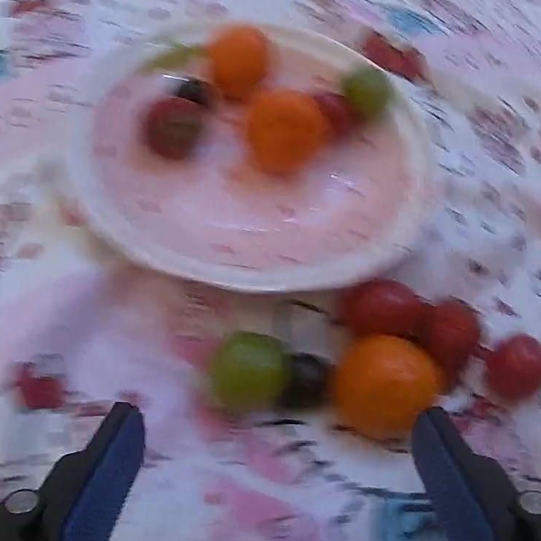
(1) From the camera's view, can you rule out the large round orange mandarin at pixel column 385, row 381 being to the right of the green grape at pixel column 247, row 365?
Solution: no
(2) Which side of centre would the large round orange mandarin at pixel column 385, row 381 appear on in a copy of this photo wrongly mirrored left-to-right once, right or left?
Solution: left
